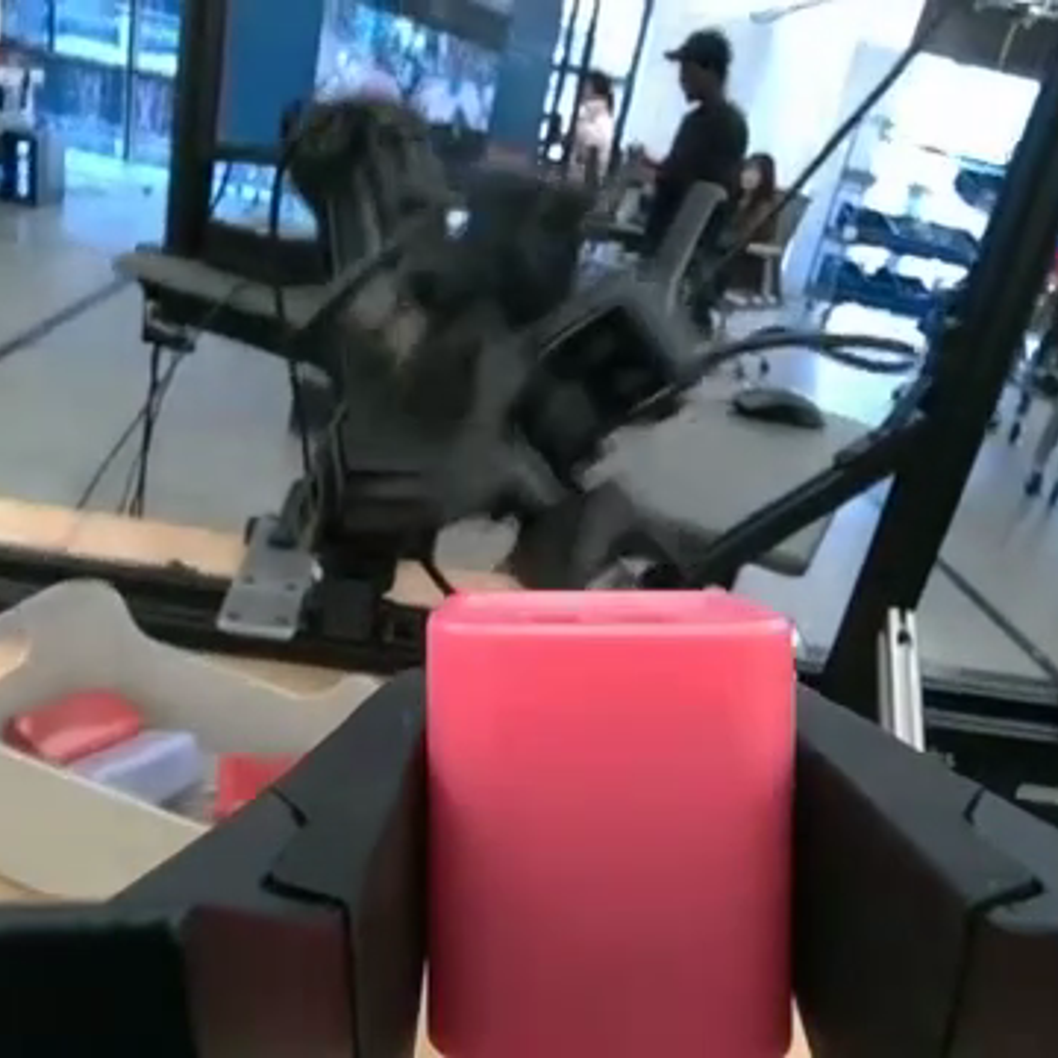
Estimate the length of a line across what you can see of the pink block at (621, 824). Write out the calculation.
Real size: about 3.1 cm
Edges: (430, 824), (789, 824)
Size in the image = 789 - 430 = 359 px
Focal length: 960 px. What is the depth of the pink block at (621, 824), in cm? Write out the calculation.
Depth = focal length * real size / size in the image = 960 * 3.1 / 359 = 8.3 cm
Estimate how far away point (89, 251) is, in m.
5.14
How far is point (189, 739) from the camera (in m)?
0.48
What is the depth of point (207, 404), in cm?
349.7
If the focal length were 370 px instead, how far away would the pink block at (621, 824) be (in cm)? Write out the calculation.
Depth = focal length * real size / size in the image = 370 * 3.1 / 359 = 3.2 cm
